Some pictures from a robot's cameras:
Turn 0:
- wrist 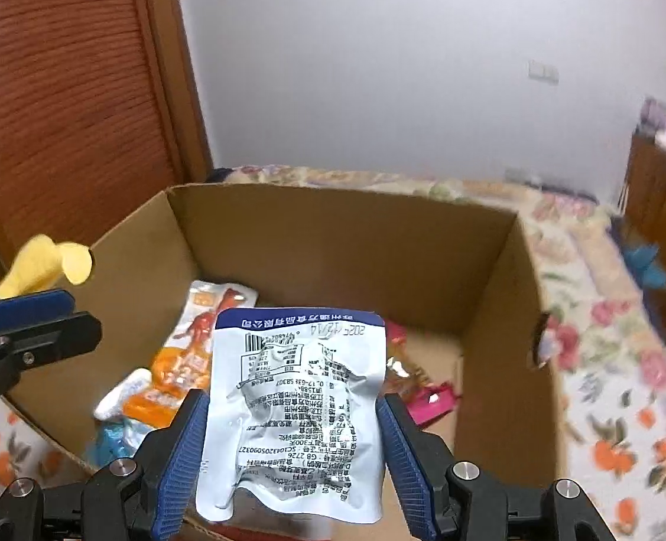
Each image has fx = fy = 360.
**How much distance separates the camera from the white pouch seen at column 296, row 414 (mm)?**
106

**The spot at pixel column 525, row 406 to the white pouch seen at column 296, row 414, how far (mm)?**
109

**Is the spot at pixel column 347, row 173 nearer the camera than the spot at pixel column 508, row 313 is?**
No

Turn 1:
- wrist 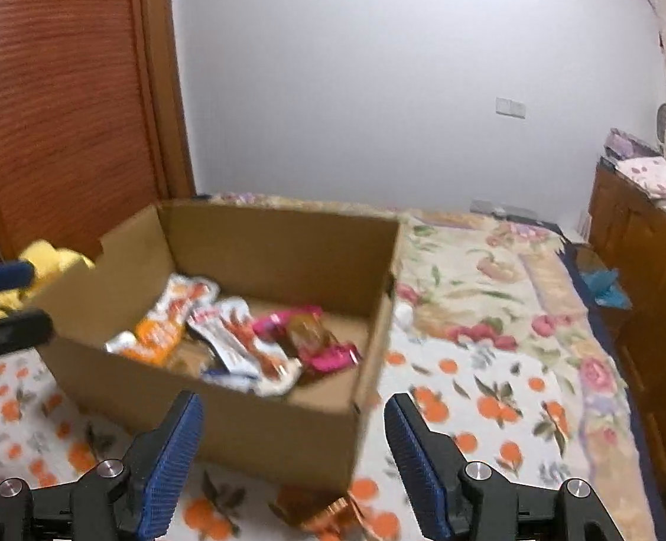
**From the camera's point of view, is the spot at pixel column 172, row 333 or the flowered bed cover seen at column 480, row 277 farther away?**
flowered bed cover seen at column 480, row 277

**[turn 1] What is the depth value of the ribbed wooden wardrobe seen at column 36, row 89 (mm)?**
639

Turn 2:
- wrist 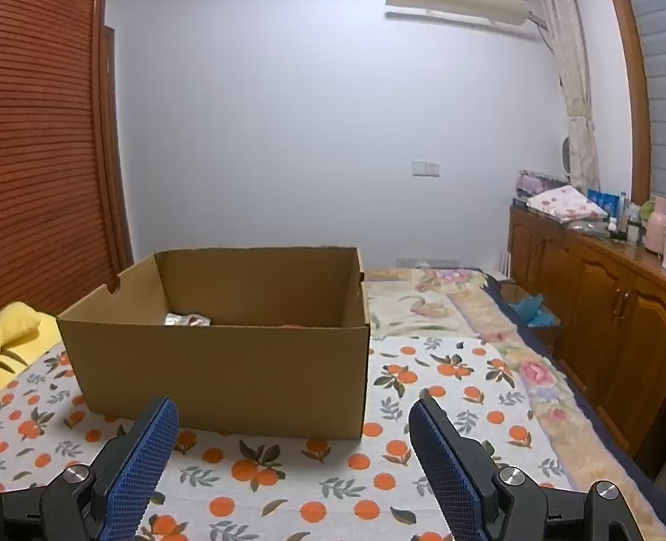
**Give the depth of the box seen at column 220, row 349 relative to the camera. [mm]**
285

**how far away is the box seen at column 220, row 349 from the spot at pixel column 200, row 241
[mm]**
2168

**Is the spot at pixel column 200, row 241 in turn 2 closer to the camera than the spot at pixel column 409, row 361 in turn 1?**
No

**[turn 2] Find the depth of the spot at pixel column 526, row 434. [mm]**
305

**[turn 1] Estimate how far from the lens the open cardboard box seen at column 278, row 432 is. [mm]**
191

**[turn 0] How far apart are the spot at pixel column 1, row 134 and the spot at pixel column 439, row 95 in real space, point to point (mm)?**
1852

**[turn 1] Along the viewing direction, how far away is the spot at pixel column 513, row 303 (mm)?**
907

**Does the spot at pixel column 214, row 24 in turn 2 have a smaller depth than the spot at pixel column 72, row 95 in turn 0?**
No

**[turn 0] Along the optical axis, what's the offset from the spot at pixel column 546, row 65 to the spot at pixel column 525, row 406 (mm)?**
-1269

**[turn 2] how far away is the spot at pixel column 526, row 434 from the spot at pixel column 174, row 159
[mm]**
2344

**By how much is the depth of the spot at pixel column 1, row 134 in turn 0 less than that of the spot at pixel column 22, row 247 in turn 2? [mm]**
248

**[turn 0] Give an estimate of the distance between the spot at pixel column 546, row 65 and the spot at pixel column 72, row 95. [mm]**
1999

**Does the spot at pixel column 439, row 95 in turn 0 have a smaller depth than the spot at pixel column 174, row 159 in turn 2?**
Yes

